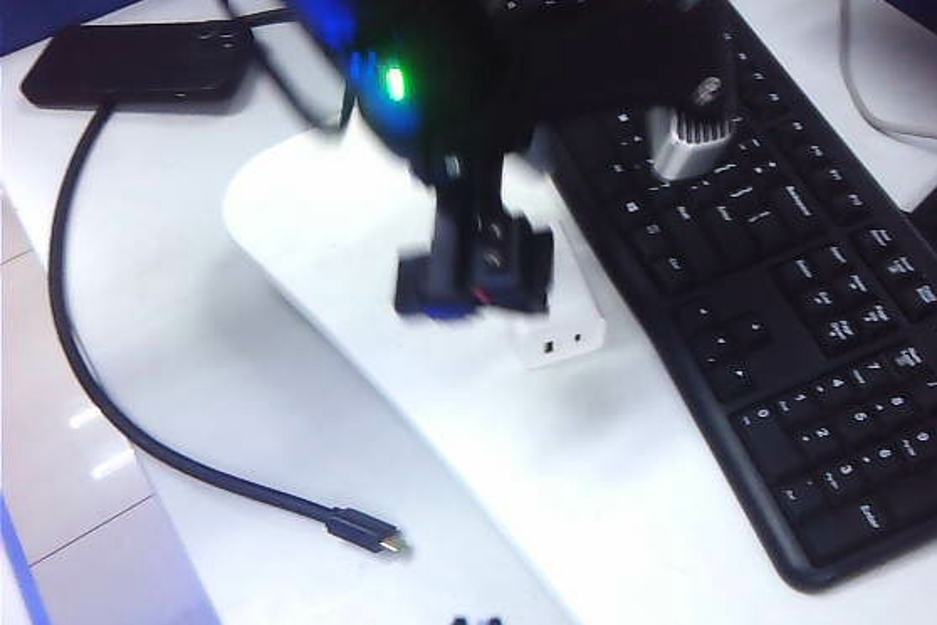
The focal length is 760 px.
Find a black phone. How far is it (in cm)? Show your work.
Location: (94, 64)
Endpoints: (33, 68), (250, 60)
Span in pixels = √((250 - 33)² + (68 - 60)²) = 217 px
Physical span ≈ 16.1 cm
Depth = focal length × physical span / span in pixels = 760 × 16.1 / 217 = 56.4 cm
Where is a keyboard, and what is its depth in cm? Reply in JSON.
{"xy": [867, 414], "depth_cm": 35.5}
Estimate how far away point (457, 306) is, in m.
0.262
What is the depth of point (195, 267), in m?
0.479
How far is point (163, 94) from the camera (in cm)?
54.6
